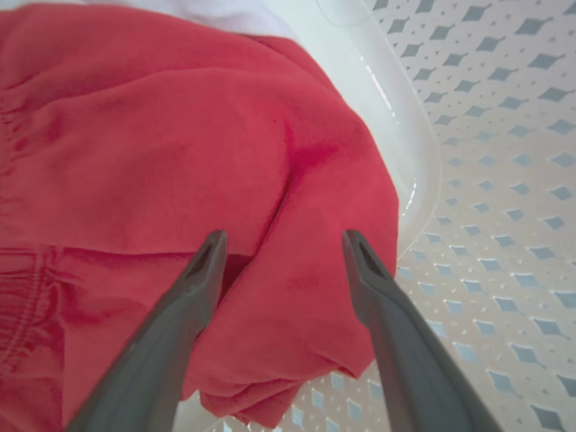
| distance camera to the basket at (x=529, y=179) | 11.0 centimeters |
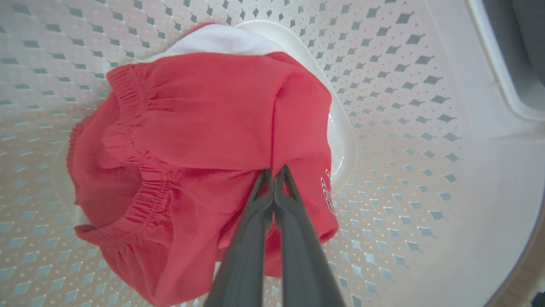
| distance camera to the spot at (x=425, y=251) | 11.7 centimeters |
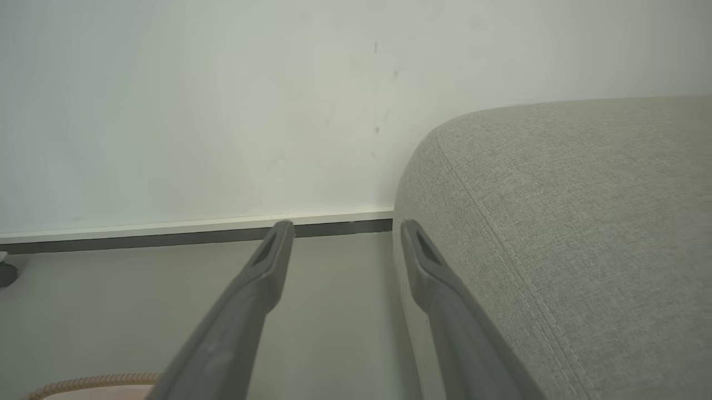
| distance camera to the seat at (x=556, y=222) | 17.3 centimeters |
